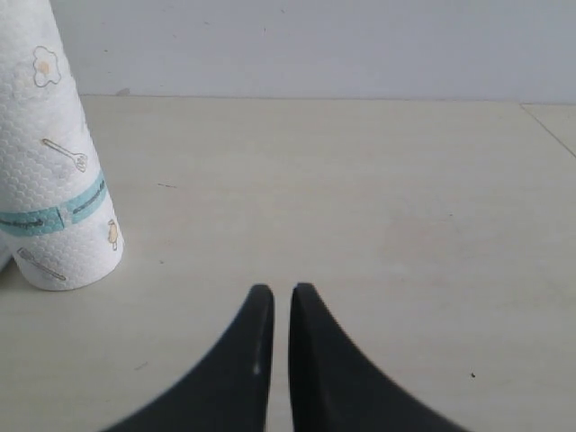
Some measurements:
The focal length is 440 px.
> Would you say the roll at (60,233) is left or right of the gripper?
left
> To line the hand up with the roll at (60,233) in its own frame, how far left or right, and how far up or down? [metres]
left by 0.160 metres, then down by 0.066 metres
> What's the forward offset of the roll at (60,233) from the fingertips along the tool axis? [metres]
0.194 metres
